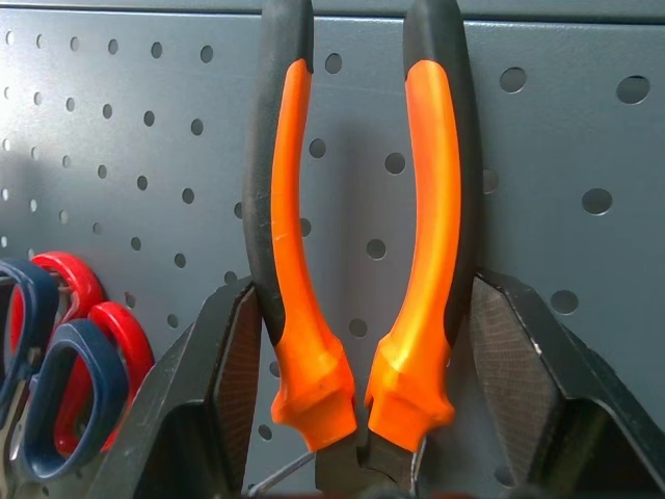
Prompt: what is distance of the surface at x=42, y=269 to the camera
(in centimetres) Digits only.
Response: 18.0

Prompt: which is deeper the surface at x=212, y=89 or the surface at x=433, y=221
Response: surface at x=212, y=89

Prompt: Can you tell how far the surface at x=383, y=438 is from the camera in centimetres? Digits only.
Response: 9.0

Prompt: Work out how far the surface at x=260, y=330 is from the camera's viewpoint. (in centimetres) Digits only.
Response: 9.2

